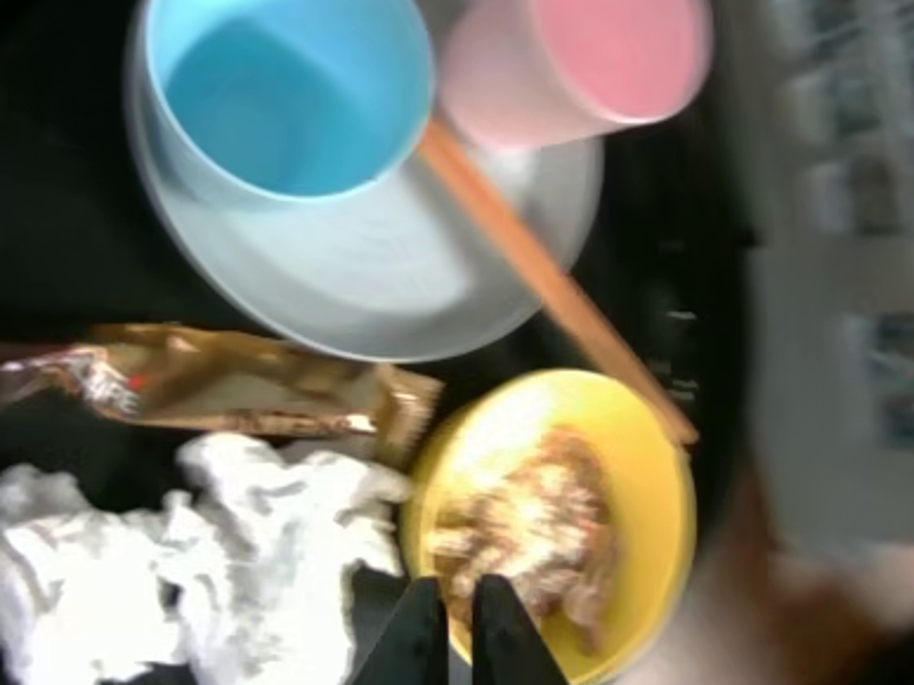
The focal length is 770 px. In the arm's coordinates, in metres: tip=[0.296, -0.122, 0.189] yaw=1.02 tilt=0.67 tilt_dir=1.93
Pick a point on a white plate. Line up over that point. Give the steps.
White plate: at (367, 272)
Where the gripper would land: (229, 472)
Gap right in the picture ≈ 0.055 m
Gap up in the picture ≈ 0.073 m
Picture right, in the arm's axes = (cos(yaw), sin(yaw)) = (cos(1.02), sin(1.02)) = (0.523, 0.852)
Picture up, in the arm's axes = (-sin(yaw), cos(yaw)) = (-0.852, 0.523)
Move = gap right × picture right + gap up × picture up = 0.055 × (0.523, 0.852) + 0.073 × (-0.852, 0.523) = (-0.033, 0.085) m
Goal = tip + move = (0.296, -0.122) + (-0.033, 0.085) = (0.263, -0.037) m
Distance to move = √((-0.033)² + 0.085²) = 0.091 m
Lined up before the move (within 0.02 m)? 0.091 ≥ 0.02, so no
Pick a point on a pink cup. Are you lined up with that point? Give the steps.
Pink cup: at (542, 90)
Where the gripper would land: (229, 472)
Gap right in the picture ≈ 0.090 m
Gap up in the picture ≈ 0.128 m
Picture right, in the arm's axes = (cos(yaw), sin(yaw)) = (cos(1.02), sin(1.02)) = (0.523, 0.852)
Picture up, in the arm's axes = (-sin(yaw), cos(yaw)) = (-0.852, 0.523)
Move = gap right × picture right + gap up × picture up = 0.090 × (0.523, 0.852) + 0.128 × (-0.852, 0.523) = (-0.062, 0.144) m
Goal = tip + move = (0.296, -0.122) + (-0.062, 0.144) = (0.234, 0.022) m
Distance to move = √((-0.062)² + 0.144²) = 0.157 m
Lined up (within 0.02 m)? 0.157 ≥ 0.02, so no
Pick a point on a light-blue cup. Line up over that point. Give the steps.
Light-blue cup: at (284, 34)
Where the gripper would land: (229, 472)
Gap right in the picture ≈ 0.012 m
Gap up in the picture ≈ 0.146 m
Picture right, in the arm's axes = (cos(yaw), sin(yaw)) = (cos(1.02), sin(1.02)) = (0.523, 0.852)
Picture up, in the arm's axes = (-sin(yaw), cos(yaw)) = (-0.852, 0.523)
Move = gap right × picture right + gap up × picture up = 0.012 × (0.523, 0.852) + 0.146 × (-0.852, 0.523) = (-0.118, 0.087) m
Goal = tip + move = (0.296, -0.122) + (-0.118, 0.087) = (0.178, -0.035) m
Distance to move = √((-0.118)² + 0.087²) = 0.147 m
Lined up before the move (within 0.02 m)? 0.147 ≥ 0.02, so no
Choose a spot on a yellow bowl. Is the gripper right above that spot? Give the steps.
Yellow bowl: at (563, 398)
Where the gripper would land: (229, 472)
Gap right in the picture ≈ 0.128 m
Gap up in the picture ≈ 0.026 m
Picture right, in the arm's axes = (cos(yaw), sin(yaw)) = (cos(1.02), sin(1.02)) = (0.523, 0.852)
Picture up, in the arm's axes = (-sin(yaw), cos(yaw)) = (-0.852, 0.523)
Move = gap right × picture right + gap up × picture up = 0.128 × (0.523, 0.852) + 0.026 × (-0.852, 0.523) = (0.045, 0.123) m
Goal = tip + move = (0.296, -0.122) + (0.045, 0.123) = (0.341, 0.001) m
Distance to move = √(0.045² + 0.123²) = 0.131 m
Lined up (within 0.02 m)? 0.131 ≥ 0.02, so no
